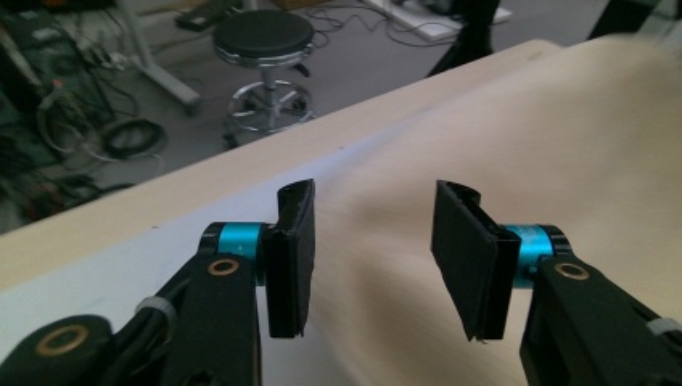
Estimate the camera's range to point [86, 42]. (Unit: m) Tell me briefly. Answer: Depth: 1.73 m.
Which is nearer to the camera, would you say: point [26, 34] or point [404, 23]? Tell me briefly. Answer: The closer one is point [26, 34].
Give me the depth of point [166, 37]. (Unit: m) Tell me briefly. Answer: It's about 1.85 m away.
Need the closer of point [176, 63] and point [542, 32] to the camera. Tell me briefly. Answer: Closer: point [176, 63]
